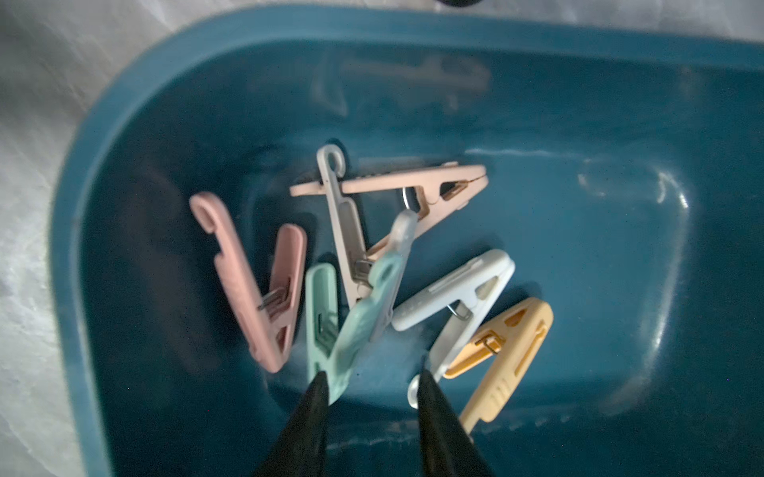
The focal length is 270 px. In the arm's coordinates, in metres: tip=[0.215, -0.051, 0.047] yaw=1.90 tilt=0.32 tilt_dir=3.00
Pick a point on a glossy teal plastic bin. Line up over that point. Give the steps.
Glossy teal plastic bin: pixel (638, 183)
Going straight down, the gripper lands at: (365, 332)
Error right in the image ≈ 0.136 m
Error up in the image ≈ 0.066 m
Image right, in the arm's axes = (cos(yaw), sin(yaw)) = (cos(1.90), sin(1.90)) = (-0.323, 0.946)
Image up, in the arm's axes = (-sin(yaw), cos(yaw)) = (-0.946, -0.323)
Move = error right * image right + error up * image up = 0.136 * (-0.323, 0.946) + 0.066 * (-0.946, -0.323) = (-0.106, 0.107) m
Goal = tip + move = (0.215, -0.051) + (-0.106, 0.107) = (0.109, 0.056) m
Length of the move = sqrt((-0.106)^2 + 0.107^2) = 0.151 m
Already lined up (within 0.02 m)? 0.151 >= 0.02, so no
